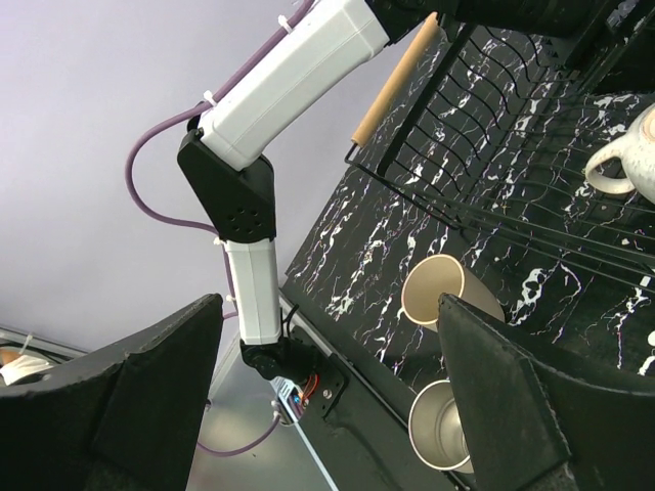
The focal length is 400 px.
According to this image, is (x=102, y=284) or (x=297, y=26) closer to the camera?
(x=297, y=26)

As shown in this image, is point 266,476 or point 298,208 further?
point 298,208

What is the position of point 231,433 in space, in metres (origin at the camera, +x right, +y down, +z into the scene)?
(-0.194, 0.356, 0.773)

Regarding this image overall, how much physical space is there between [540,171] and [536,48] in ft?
0.802

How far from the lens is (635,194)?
16.02 inches

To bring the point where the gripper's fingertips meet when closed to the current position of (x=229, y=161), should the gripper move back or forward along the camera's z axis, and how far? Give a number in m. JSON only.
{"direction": "forward", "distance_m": 0.228}

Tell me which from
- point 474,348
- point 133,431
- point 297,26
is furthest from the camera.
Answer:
point 297,26

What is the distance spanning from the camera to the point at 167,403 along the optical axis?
0.326ft

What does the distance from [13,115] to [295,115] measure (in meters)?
0.585

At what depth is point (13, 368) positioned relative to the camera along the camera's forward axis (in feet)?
2.309

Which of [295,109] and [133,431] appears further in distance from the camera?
[295,109]

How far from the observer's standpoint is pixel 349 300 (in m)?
0.689

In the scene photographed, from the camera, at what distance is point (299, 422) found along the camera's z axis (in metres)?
0.637

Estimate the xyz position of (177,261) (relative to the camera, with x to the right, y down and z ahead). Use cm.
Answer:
(-32.3, 2.4, 83.9)

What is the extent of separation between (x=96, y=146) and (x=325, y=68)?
0.574m

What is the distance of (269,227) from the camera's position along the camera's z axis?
0.433 m

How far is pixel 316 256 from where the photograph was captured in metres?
0.838

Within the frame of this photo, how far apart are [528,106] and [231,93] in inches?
17.31

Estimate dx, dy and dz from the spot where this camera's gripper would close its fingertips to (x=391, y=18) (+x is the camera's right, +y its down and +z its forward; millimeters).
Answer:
(48, -199, 159)

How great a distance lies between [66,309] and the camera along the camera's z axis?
770 mm

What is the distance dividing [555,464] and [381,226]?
650mm

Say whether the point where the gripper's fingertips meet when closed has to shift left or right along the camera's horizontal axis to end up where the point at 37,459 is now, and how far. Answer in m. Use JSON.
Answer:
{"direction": "left", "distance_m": 0.042}

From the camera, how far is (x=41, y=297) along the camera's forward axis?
0.745 meters

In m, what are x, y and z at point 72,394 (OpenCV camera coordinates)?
(-0.042, 0.023, 0.064)

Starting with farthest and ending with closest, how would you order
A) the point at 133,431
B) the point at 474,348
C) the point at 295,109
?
the point at 295,109, the point at 474,348, the point at 133,431

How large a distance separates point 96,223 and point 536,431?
0.836 meters

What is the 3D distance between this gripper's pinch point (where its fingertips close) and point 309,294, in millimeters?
650
